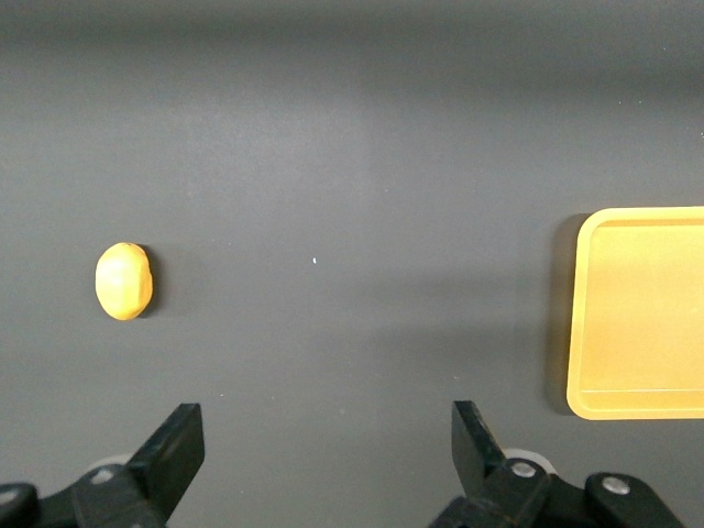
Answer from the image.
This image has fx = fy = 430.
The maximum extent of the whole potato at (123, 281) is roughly 9 centimetres.
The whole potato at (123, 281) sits 49 centimetres from the camera.
